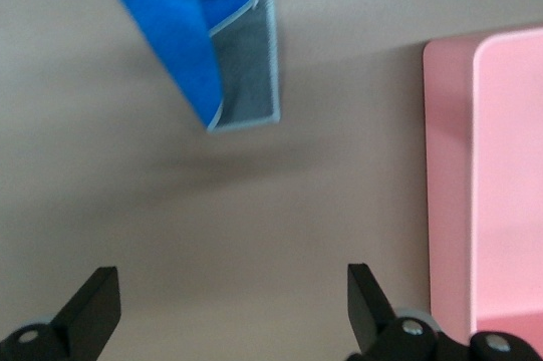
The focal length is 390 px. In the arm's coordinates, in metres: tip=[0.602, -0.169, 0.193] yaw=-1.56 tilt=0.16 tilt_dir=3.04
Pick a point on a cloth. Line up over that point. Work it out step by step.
Cloth: pixel (198, 18)
Going straight down, the gripper lands at: (249, 134)
Gap right in the picture ≈ -0.037 m
Gap up in the picture ≈ 0.103 m
Picture right, in the arm's axes = (cos(yaw), sin(yaw)) = (cos(-1.56), sin(-1.56)) = (0.011, -1.000)
Picture up, in the arm's axes = (-sin(yaw), cos(yaw)) = (1.000, 0.011)
Move = gap right * picture right + gap up * picture up = -0.037 * (0.011, -1.000) + 0.103 * (1.000, 0.011) = (0.103, 0.038) m
Target = tip + move = (0.602, -0.169) + (0.103, 0.038) = (0.705, -0.131) m
Distance to move = sqrt(0.103^2 + 0.038^2) = 0.110 m
Lined up to begin with (within 0.02 m)? 0.110 >= 0.02, so no
